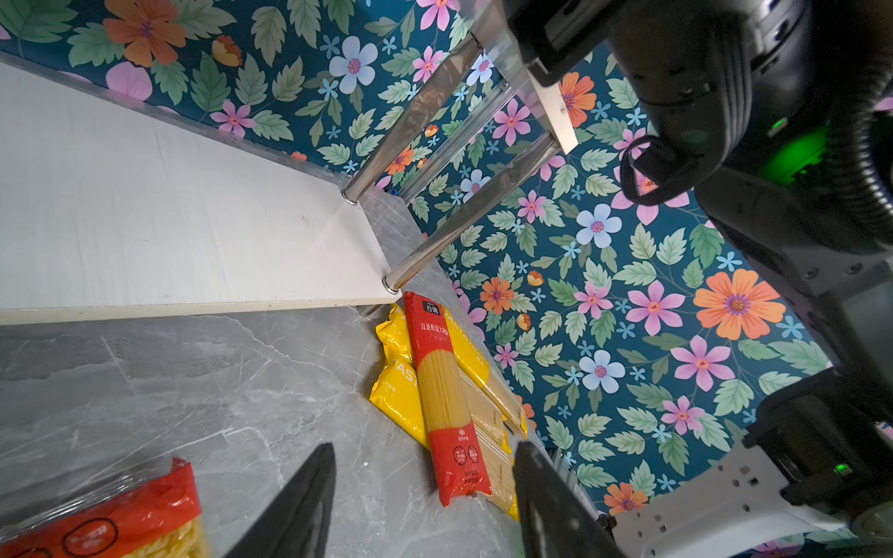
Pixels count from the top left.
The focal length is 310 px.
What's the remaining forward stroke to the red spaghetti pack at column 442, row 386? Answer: 11.0 in
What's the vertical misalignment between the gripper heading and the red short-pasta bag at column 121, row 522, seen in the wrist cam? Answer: Down 4.1 in
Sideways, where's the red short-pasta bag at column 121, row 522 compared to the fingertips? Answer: Left 6.7 in
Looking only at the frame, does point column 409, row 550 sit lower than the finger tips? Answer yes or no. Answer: Yes
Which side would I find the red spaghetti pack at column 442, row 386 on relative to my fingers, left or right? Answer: Right
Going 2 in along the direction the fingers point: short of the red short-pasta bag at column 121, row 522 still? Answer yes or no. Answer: No
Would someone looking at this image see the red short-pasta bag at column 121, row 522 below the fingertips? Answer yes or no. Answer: Yes
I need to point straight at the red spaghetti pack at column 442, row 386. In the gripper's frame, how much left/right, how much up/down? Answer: Right 0.9 in / down 9.5 in
